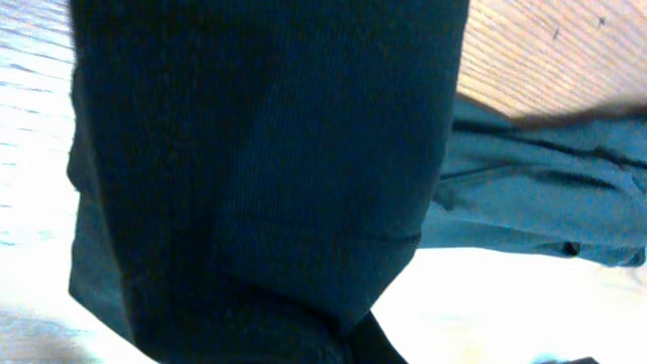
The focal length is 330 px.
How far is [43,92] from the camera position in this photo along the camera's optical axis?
109 millimetres

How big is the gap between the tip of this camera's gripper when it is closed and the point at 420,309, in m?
0.20

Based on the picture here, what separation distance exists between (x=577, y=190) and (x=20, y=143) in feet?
0.98

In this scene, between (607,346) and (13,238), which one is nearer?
(13,238)

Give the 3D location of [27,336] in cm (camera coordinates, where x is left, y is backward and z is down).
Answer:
(13.3, -14.6, 6.9)

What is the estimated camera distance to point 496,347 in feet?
1.18

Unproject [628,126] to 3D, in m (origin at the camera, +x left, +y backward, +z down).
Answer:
(-0.223, -0.240, -0.041)

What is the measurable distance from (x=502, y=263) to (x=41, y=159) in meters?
0.31

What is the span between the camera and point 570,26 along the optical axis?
189 millimetres

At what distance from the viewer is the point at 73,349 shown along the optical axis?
157 mm

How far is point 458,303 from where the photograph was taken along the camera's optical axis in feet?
0.93

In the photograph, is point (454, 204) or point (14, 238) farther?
point (454, 204)

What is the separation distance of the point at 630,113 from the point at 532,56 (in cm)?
13.8

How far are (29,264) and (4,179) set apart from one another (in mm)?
38

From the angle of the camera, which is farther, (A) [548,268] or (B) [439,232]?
(A) [548,268]

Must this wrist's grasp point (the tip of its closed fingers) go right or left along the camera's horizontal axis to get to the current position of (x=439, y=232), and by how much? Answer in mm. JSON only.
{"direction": "right", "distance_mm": 69}

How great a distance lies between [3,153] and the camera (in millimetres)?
112

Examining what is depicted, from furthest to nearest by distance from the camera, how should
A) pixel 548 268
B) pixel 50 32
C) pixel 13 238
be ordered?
pixel 548 268 → pixel 13 238 → pixel 50 32

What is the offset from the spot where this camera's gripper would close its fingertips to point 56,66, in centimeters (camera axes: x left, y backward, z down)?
(8.8, -1.2, -7.2)

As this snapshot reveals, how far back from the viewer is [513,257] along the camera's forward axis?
28.4 centimetres

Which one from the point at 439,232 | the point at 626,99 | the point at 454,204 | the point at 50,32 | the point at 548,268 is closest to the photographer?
the point at 50,32

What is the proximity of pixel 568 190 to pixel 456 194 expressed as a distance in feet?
0.34

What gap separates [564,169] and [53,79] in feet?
0.90

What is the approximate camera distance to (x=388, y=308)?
0.25 metres

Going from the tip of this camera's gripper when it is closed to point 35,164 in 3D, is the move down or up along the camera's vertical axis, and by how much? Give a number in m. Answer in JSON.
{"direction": "up", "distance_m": 0.040}

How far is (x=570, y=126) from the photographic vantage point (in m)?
0.22

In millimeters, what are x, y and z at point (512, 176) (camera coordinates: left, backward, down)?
(-108, -189, -3)
